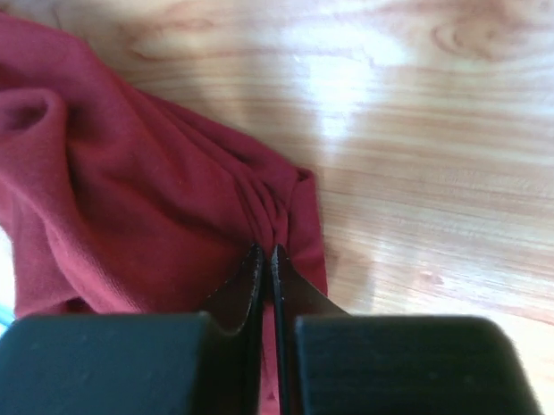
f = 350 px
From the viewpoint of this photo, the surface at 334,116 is 129 millimeters away.
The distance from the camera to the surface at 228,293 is 92 millimeters.
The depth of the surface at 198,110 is 155 millimeters.
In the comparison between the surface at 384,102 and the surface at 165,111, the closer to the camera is the surface at 384,102.
